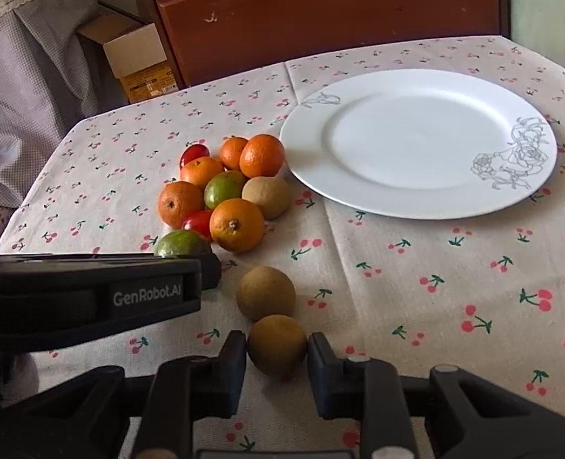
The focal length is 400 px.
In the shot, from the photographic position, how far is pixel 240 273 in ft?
0.73

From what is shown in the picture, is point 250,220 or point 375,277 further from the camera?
point 250,220

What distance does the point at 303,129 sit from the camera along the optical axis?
298 mm

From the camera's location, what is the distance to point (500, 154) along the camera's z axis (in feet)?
0.80

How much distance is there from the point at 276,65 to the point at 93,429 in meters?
0.45

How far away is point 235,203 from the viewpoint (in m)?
0.23

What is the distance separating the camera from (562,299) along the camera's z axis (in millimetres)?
159

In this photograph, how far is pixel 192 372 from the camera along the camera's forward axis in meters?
0.09

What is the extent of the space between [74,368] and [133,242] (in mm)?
100

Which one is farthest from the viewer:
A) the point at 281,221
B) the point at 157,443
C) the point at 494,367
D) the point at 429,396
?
the point at 281,221

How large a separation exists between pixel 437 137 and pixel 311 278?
0.15 meters

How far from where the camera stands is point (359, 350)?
169 millimetres

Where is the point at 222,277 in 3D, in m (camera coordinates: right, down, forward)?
(-0.033, 0.026, 0.221)

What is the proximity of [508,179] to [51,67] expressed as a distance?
63.6 centimetres

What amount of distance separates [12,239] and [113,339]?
187 mm

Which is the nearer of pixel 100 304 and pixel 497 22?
pixel 100 304

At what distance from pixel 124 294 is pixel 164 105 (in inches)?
14.96

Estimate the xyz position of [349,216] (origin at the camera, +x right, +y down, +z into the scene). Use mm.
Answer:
(40, -8, 235)

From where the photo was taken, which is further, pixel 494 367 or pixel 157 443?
pixel 494 367

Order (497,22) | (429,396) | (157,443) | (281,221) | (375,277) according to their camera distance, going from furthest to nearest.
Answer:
(497,22)
(281,221)
(375,277)
(429,396)
(157,443)

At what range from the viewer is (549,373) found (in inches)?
5.34

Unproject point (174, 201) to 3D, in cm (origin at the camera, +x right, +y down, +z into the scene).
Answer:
(-6.8, -1.8, 24.9)

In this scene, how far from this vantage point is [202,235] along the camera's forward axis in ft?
0.78
